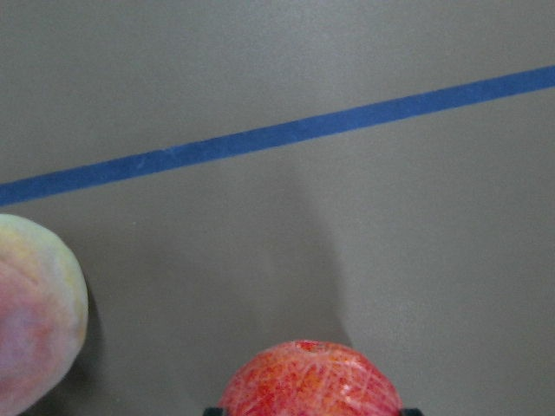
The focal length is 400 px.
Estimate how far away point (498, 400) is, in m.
0.20
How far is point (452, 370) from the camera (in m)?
0.20
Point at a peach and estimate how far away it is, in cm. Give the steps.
Pixel: (43, 289)
Edges: (43, 227), (43, 394)
Apparent span = 394 - 227 = 167 px
True span: about 6.1 cm
Distance = focal length * true span / apparent span = 400 * 6.1 / 167 = 14.6 cm
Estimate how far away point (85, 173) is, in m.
0.18
